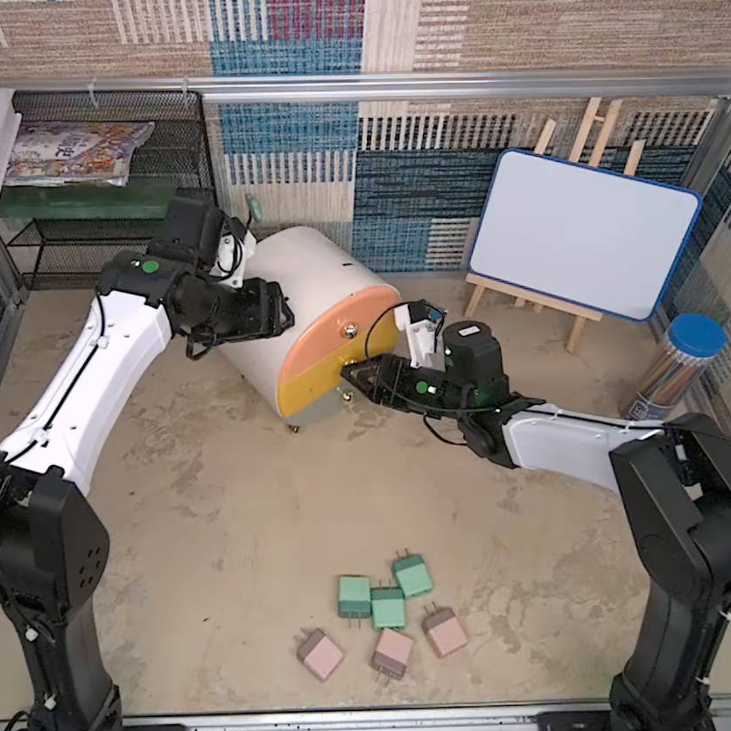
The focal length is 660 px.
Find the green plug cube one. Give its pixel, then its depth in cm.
(414, 579), 86.5 cm
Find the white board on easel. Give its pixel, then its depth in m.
(609, 243), 0.989 m
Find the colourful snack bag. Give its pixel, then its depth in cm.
(45, 151), 86.0 cm
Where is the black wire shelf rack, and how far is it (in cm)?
(49, 235), 117.0 cm
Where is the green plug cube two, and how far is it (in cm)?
(354, 600), 84.3 cm
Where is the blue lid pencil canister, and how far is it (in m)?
(694, 340), 0.876 m
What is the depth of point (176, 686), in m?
0.806
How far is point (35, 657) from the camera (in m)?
0.569
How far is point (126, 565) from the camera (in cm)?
90.7
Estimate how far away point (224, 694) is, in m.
0.798
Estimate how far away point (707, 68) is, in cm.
96.2
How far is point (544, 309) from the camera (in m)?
1.101
